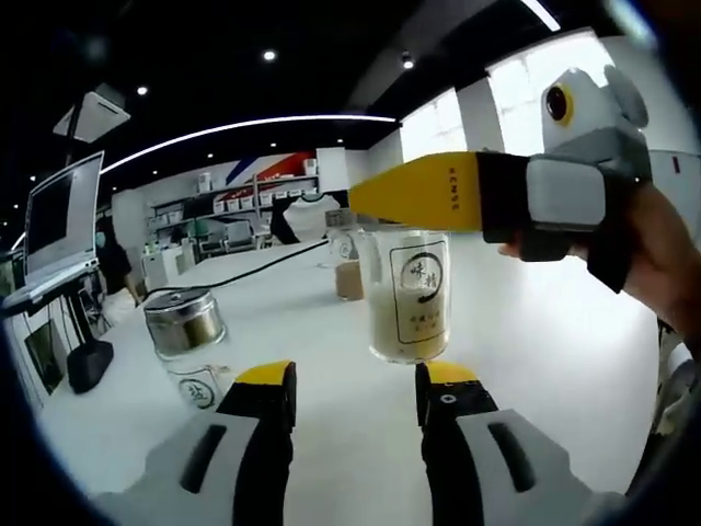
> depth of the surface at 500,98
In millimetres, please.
About 1833 millimetres from the camera.
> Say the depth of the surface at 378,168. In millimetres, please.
Roughly 5045 millimetres from the viewpoint.
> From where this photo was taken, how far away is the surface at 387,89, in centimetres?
That's 283.2 centimetres.
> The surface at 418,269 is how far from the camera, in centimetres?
9.3 centimetres from the camera.
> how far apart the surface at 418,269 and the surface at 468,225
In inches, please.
1.3 inches or so.
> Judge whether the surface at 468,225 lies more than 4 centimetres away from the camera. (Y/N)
Y
